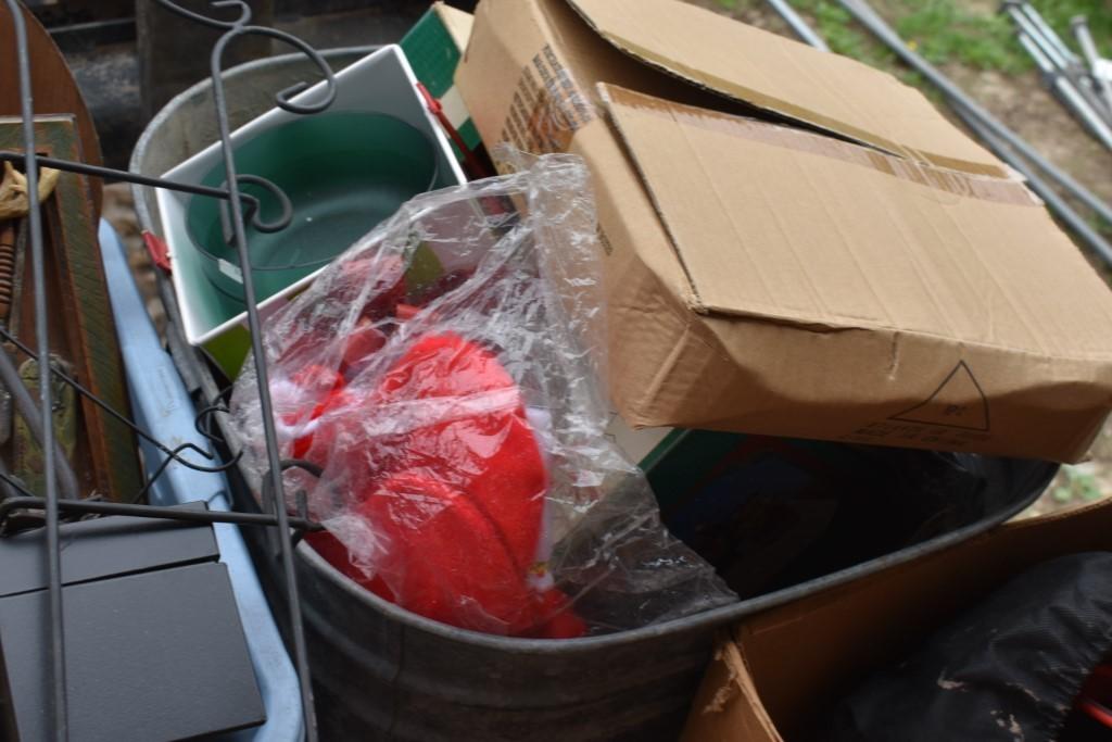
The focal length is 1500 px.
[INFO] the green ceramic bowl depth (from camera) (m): 1.249
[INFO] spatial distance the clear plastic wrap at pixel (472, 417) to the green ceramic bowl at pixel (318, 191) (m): 0.382
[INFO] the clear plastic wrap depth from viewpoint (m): 0.944
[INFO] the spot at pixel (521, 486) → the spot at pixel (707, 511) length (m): 0.240
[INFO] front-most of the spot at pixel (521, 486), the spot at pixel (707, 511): spot at pixel (521, 486)
